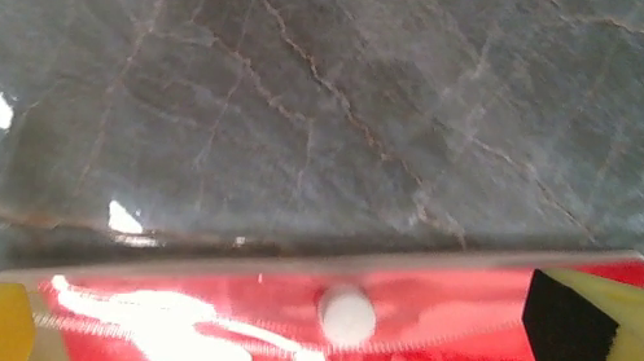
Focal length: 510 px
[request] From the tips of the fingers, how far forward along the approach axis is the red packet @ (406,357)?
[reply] 1.6 centimetres
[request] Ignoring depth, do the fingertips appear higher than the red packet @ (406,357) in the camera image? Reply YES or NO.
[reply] YES
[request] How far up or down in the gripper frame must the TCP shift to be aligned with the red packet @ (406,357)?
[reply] down: 3.6 centimetres
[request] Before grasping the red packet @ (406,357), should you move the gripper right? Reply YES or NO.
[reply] YES
